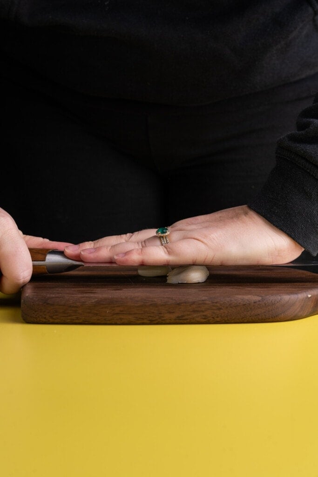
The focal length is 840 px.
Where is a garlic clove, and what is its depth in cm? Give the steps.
Location: (188, 274)
Opposite edges: (166, 277), (209, 272)
Span in pixels = √((209 − 166)² + (277 − 272)²) = 43 px
Physical span ≈ 3.1 cm
Depth = focal length × physical span / span in pixels = 840 × 3.1 / 43 = 60.6 cm
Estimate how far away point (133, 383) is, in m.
0.482
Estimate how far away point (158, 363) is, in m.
0.507
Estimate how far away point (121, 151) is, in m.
0.801
